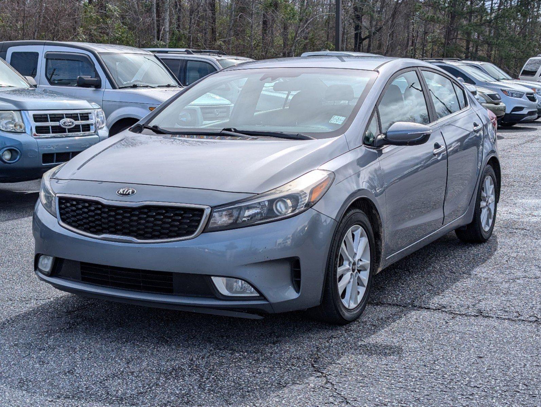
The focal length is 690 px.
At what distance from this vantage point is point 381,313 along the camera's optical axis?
4336 millimetres

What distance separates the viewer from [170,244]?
139 inches

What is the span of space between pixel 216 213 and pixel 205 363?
772mm

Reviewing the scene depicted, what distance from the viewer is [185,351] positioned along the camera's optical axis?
371 centimetres

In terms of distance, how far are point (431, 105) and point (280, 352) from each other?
258 cm

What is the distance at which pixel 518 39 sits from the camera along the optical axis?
41.4 meters

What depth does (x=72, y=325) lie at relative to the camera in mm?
4086

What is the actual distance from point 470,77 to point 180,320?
52.2ft

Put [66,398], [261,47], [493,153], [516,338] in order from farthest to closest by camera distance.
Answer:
[261,47], [493,153], [516,338], [66,398]

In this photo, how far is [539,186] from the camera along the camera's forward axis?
30.8 feet

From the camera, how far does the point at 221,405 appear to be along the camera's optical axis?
309cm

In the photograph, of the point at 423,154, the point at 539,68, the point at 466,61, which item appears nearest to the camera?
the point at 423,154

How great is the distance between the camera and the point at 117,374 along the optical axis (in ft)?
11.2

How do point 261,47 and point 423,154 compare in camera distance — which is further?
point 261,47

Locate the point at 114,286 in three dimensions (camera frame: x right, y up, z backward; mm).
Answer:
(-845, -449, -3764)

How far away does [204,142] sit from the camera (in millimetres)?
4379

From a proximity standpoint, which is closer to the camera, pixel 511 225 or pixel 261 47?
pixel 511 225

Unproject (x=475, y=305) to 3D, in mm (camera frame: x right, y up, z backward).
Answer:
(1332, -664, -4508)

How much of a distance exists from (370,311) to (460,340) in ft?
2.16

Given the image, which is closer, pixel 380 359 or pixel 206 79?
pixel 380 359

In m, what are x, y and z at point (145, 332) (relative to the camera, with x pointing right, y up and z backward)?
(-0.71, -0.74, -3.97)

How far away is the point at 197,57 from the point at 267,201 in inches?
404

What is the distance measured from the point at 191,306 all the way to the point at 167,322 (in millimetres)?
611
